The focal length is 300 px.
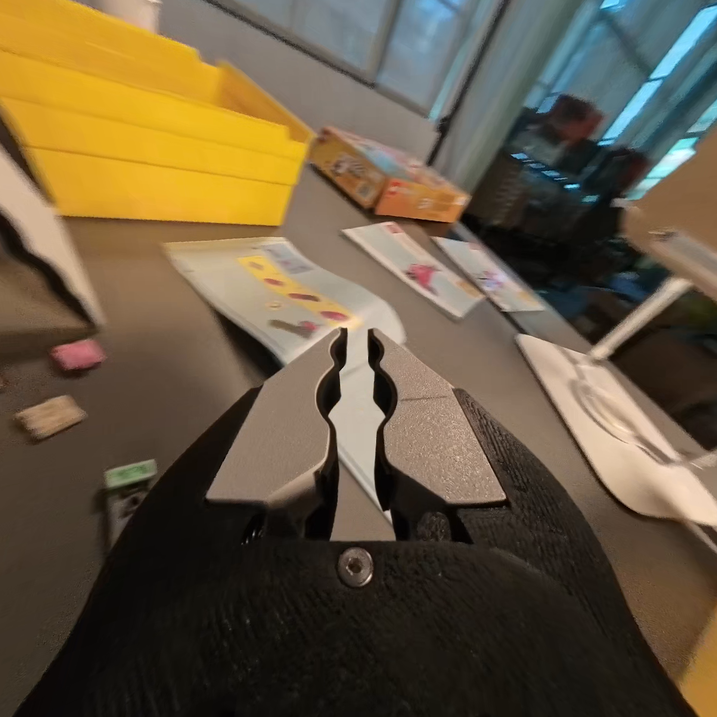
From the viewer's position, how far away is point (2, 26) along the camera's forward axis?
0.865 ft

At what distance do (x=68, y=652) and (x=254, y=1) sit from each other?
10.666 feet

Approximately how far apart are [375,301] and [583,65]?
5.000 metres

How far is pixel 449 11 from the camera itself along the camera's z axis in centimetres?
251.5

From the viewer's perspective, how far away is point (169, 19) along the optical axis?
6.255ft

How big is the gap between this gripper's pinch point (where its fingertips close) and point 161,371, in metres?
0.125

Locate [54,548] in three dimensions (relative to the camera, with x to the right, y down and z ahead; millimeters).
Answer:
(-119, 74, 117)

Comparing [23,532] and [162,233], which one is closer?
[23,532]

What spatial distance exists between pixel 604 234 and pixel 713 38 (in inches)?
125.16

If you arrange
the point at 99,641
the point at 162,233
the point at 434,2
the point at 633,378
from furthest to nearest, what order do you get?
the point at 434,2, the point at 633,378, the point at 162,233, the point at 99,641

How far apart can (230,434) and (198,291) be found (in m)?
0.197

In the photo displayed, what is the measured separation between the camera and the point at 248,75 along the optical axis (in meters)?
2.244

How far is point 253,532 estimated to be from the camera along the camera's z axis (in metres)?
0.061

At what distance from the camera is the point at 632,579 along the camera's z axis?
8.30 inches

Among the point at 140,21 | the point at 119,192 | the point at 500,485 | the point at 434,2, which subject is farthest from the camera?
the point at 434,2

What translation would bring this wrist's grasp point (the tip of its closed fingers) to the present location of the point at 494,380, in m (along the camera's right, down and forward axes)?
(0.142, 0.036, 0.159)

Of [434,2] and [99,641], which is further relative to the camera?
[434,2]

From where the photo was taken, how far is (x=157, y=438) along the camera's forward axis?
157 millimetres

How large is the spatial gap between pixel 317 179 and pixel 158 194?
335 mm

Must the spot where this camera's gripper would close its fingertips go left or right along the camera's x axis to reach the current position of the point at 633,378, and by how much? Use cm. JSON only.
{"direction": "right", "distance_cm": 200.6}

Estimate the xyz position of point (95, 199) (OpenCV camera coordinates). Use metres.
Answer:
(-0.209, -0.127, 0.239)

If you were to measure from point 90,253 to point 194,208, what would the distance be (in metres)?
0.100

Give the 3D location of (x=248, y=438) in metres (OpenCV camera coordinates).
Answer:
(-0.029, 0.021, 0.079)

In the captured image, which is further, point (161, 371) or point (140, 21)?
point (140, 21)

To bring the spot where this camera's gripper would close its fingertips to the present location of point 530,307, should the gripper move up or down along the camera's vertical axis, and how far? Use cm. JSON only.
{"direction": "up", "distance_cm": 7.0}

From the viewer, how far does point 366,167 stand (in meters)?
0.491

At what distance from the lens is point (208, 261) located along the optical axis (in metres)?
0.266
